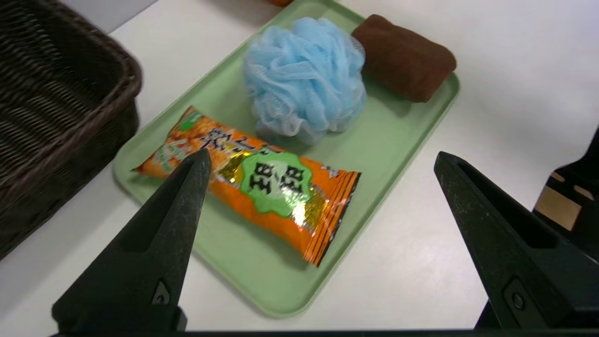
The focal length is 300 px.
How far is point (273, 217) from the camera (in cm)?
28.7
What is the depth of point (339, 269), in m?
0.311
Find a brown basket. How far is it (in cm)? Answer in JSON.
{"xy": [69, 73], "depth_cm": 37.3}
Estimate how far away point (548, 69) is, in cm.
42.6
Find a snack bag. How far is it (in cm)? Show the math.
Position in the image: (288, 192)
Opposite edges: (170, 131), (340, 220)
Apparent size = √((340 - 170)² + (220 - 131)²) = 192 px
Real size ≈ 19.9 cm
Depth = focal length · real size / apparent size = 300 · 19.9 / 192 = 31.1 cm
